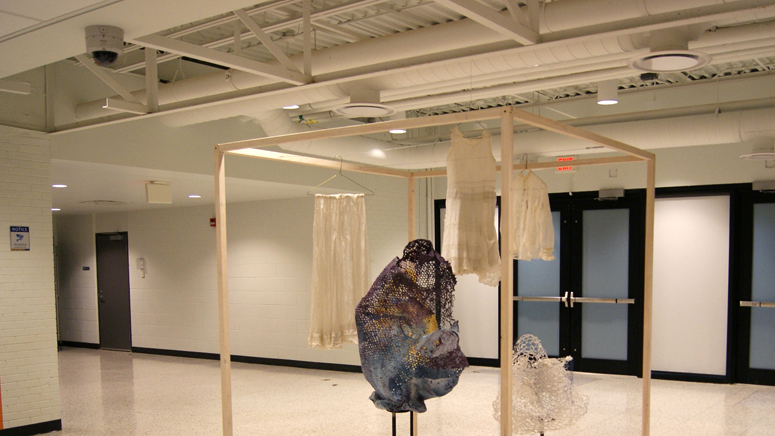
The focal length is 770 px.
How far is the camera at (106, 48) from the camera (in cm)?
330.3
